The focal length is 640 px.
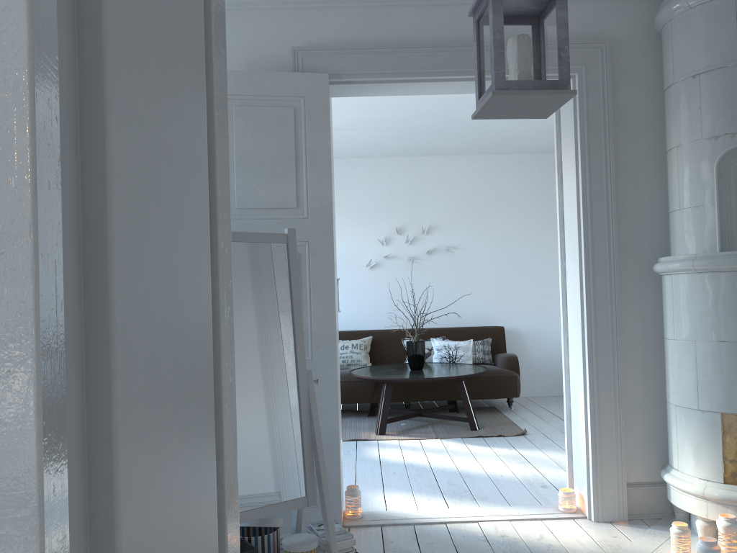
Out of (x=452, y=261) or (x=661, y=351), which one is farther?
(x=452, y=261)

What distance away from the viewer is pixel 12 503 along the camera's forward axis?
233 mm

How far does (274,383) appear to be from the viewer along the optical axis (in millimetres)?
2556

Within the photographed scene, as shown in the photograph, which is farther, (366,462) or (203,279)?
(366,462)

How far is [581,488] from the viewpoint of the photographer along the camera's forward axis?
3.41 meters

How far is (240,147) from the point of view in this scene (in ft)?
10.4

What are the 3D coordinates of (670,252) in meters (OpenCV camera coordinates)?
(1.51, -0.18, 3.20)

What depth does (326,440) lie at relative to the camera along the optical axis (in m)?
3.23

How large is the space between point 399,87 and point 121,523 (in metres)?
3.34

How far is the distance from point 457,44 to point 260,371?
199cm

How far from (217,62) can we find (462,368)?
565cm

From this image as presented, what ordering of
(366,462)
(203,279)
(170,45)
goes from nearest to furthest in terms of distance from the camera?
(170,45) → (203,279) → (366,462)

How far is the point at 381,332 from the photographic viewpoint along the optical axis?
23.3ft

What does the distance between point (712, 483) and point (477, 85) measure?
217 cm

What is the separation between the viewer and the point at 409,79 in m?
3.35

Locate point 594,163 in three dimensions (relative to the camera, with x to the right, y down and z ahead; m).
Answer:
(1.17, -0.65, 3.32)

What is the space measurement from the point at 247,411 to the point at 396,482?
75.5 inches

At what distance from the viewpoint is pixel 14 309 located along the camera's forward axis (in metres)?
0.23

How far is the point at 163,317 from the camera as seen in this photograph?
396 mm

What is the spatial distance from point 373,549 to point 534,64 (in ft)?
7.57

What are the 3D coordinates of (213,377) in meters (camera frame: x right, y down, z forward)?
(-0.13, 0.07, 0.52)

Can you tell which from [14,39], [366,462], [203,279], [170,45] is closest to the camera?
[14,39]

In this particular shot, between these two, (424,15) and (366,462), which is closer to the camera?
(424,15)
